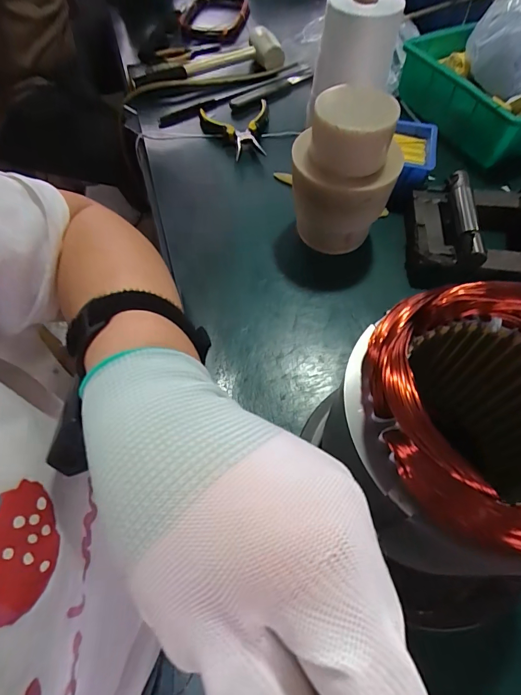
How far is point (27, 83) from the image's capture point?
893 mm

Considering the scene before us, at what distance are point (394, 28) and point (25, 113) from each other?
2.845 feet

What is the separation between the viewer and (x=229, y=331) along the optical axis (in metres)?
0.418

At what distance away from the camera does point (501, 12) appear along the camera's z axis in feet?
1.622

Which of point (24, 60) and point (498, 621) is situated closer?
point (498, 621)

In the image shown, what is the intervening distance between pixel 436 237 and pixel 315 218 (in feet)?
0.463

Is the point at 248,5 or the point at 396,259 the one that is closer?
the point at 396,259

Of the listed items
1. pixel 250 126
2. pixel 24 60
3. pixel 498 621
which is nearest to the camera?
pixel 498 621

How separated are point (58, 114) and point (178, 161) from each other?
0.558 meters

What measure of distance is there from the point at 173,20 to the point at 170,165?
477 millimetres

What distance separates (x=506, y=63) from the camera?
0.502 metres

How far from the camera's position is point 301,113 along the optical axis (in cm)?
56.5

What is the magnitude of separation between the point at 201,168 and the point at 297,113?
16.4cm

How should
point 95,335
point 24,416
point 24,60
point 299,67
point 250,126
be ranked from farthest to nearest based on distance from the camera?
point 24,60 > point 299,67 > point 250,126 > point 24,416 > point 95,335

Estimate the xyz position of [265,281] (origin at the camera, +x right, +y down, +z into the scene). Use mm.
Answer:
(6, -78, 449)

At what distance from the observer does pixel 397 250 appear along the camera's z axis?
1.475ft

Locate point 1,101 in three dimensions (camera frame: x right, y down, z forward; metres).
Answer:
(-0.613, -0.582, 0.902)

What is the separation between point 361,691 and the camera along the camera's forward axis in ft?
0.298

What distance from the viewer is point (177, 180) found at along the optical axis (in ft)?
1.933

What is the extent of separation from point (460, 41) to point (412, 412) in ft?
2.341

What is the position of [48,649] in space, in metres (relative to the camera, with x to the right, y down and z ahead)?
(-0.119, 0.170, 0.214)

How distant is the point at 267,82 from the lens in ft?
2.124

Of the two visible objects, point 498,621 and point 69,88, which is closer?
point 498,621
